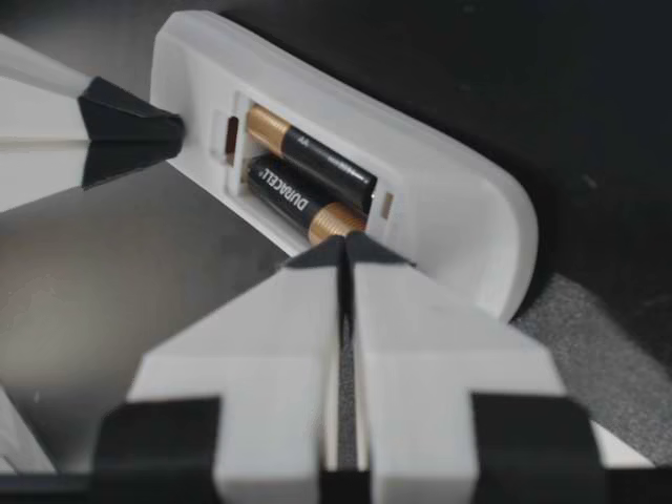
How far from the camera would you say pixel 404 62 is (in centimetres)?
17.3

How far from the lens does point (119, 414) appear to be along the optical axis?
0.062 m

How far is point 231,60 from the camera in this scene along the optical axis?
0.192 metres

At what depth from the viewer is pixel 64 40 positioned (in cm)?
32.2

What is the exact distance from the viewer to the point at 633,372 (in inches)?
5.73

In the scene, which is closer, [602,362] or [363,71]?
[602,362]

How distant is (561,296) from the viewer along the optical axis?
0.154 m

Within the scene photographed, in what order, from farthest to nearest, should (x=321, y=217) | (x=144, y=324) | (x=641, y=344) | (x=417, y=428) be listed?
1. (x=144, y=324)
2. (x=321, y=217)
3. (x=641, y=344)
4. (x=417, y=428)

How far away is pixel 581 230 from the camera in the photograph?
0.147 meters

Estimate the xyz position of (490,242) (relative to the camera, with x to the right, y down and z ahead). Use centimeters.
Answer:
(3.5, -0.4, 15.0)

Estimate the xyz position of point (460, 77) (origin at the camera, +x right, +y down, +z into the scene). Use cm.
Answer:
(3.1, -4.5, 16.2)

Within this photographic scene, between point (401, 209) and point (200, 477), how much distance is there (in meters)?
0.103

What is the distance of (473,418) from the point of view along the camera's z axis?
0.061 m

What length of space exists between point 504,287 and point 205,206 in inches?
5.62

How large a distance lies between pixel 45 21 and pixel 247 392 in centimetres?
32.8

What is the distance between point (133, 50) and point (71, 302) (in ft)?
0.590

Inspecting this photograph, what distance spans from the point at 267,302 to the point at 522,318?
95 millimetres

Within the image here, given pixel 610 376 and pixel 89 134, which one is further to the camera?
pixel 89 134

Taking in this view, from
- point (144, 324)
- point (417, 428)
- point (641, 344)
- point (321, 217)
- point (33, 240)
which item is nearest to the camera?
point (417, 428)

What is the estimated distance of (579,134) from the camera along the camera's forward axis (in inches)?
5.62

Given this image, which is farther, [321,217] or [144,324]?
[144,324]

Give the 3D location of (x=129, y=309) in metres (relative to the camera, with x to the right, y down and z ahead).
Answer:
(-0.102, 0.024, 0.335)
